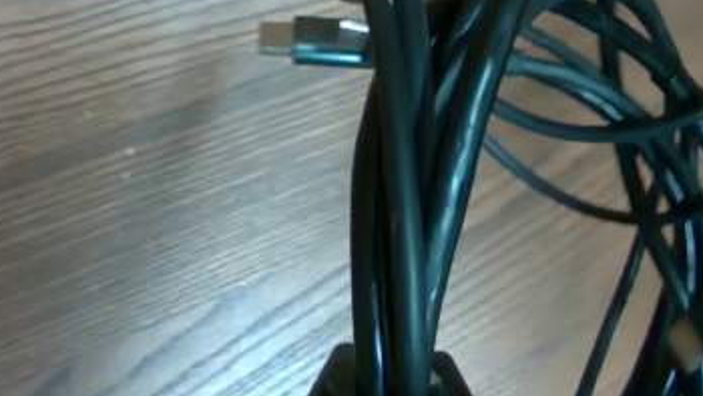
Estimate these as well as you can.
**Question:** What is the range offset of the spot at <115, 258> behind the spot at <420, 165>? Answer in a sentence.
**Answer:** Taking the spot at <420, 165> as the reference, the spot at <115, 258> is farther away by 221 millimeters.

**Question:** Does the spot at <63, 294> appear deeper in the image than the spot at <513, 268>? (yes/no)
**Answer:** no

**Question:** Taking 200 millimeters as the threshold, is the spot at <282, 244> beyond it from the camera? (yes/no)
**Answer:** yes

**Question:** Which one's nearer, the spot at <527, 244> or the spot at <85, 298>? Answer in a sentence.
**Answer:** Of the spot at <85, 298> and the spot at <527, 244>, the one nearer the lens is the spot at <85, 298>.

